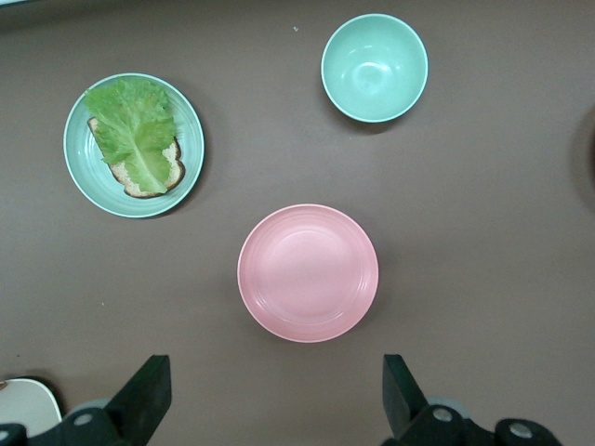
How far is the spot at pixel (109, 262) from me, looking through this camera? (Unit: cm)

The depth is 53.6 cm.

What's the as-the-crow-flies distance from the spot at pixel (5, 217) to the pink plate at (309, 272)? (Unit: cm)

My estimate is 46.3 cm.

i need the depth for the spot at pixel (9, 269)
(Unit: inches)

21.4 in from the camera.

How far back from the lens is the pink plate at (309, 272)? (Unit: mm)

525 mm or so.

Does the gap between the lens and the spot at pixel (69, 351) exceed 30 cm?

yes

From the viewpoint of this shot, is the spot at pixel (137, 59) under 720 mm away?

yes

